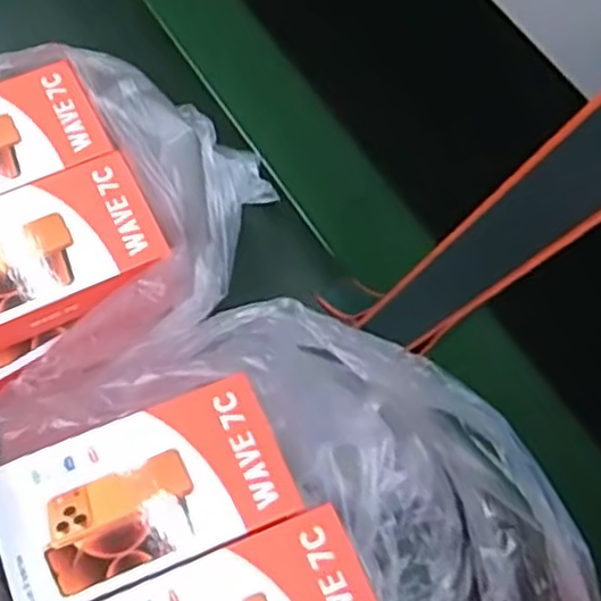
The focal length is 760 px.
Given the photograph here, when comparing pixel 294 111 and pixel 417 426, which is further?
pixel 294 111

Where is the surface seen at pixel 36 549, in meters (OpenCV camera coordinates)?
(-0.158, 0.148, 0.450)

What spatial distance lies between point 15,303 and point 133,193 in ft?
0.380

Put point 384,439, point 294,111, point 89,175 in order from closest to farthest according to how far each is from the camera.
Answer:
point 89,175 → point 384,439 → point 294,111

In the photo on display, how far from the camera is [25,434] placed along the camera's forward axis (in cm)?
49.1

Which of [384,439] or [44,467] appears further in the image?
[384,439]

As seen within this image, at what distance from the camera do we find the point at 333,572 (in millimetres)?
490

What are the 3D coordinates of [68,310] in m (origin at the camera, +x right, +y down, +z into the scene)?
(-0.166, 0.008, 0.526)

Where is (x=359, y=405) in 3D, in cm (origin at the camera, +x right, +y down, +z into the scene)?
(4.1, 7.9, 62.8)

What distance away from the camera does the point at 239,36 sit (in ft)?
3.127

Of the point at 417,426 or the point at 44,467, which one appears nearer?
the point at 44,467

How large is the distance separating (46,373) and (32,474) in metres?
0.092

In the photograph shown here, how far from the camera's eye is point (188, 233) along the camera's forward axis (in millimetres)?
526

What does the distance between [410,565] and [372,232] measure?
29.6cm

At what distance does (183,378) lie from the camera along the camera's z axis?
0.527 meters

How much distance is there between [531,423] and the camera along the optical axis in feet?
2.717

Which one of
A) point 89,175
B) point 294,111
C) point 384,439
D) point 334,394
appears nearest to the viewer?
point 89,175

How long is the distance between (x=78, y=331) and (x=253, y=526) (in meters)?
0.180

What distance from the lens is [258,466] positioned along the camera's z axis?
49.7 cm

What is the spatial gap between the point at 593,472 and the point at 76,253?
20.61 inches

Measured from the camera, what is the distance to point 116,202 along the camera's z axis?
0.528 m

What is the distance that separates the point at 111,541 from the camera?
46.2 centimetres
